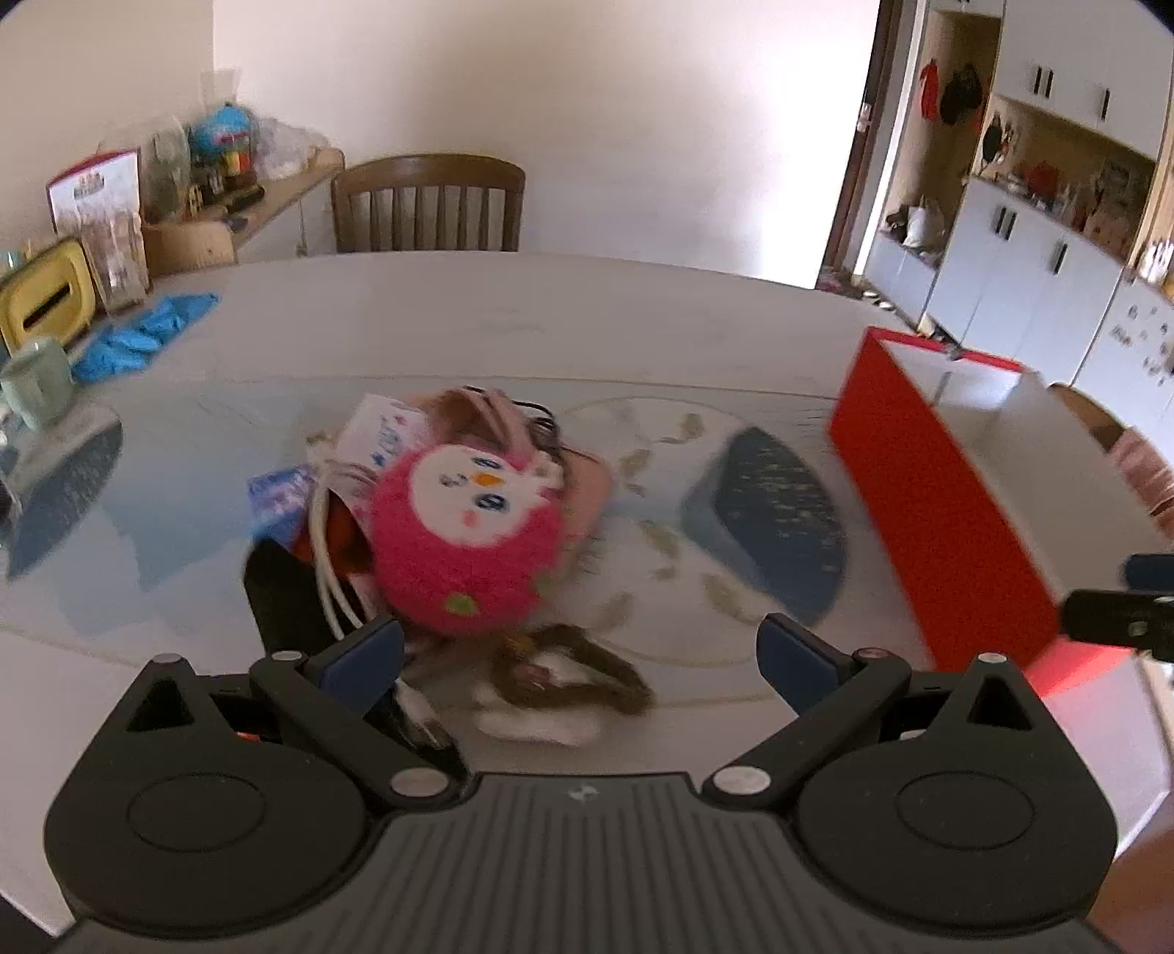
Question: How far should the jaws open to grab the pink plush toy @ <467, 528>?
Answer: 89 millimeters

Question: Quick one: depth of the pink plush toy @ <467, 528>?
Answer: 234 millimeters

